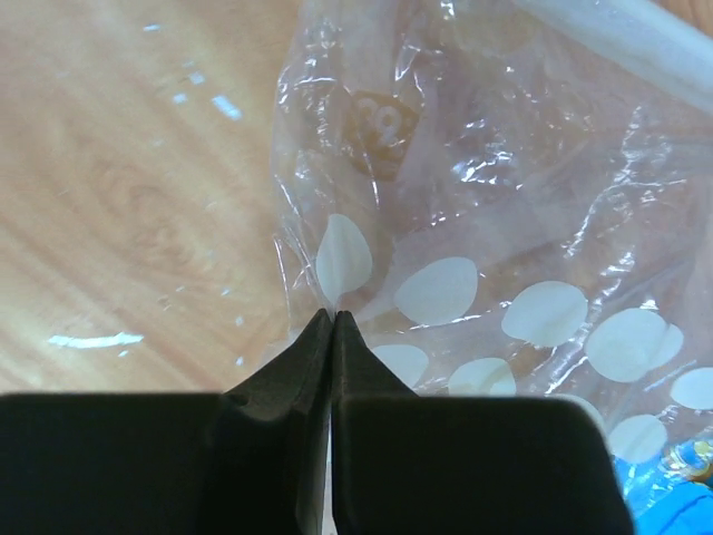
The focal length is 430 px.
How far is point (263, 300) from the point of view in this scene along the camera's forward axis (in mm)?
162

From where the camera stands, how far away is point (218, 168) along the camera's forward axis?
0.441 feet

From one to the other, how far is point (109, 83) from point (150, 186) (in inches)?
1.22

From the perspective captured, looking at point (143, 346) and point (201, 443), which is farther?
point (143, 346)

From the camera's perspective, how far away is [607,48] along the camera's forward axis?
0.403 feet

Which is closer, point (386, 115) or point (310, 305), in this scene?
point (386, 115)

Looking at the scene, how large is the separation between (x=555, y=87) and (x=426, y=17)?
45mm

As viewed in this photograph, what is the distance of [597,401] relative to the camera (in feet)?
0.664

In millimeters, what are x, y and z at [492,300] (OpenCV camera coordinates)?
(55, 14, 169)

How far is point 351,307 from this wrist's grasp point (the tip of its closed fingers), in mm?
18

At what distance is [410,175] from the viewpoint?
14.0 centimetres

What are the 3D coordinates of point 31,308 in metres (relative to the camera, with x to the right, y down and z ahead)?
(-0.118, 0.016, 0.158)

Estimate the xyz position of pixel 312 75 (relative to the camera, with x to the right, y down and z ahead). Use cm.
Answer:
(-1.1, -5.3, 12.2)

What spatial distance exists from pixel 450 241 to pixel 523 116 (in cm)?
4.7

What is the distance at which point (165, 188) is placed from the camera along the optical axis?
5.38 inches

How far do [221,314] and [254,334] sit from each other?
0.016 metres

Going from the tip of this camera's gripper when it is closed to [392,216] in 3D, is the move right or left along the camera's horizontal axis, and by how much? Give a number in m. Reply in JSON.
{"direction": "right", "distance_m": 0.020}

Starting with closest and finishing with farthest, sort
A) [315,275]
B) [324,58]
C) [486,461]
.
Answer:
[486,461] < [324,58] < [315,275]

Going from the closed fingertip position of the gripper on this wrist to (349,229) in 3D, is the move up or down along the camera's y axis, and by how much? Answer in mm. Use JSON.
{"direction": "up", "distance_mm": 32}

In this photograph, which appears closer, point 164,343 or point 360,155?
point 360,155

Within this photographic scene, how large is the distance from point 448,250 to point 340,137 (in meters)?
0.056

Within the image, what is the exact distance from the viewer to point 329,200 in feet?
0.468

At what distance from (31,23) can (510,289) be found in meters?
0.170

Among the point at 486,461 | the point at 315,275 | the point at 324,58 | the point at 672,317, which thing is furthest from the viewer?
the point at 672,317

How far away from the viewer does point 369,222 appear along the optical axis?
0.487 feet

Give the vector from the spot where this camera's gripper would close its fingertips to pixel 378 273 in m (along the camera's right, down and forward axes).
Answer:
(0.016, -0.016, 0.010)

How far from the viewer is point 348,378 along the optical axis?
0.087 meters
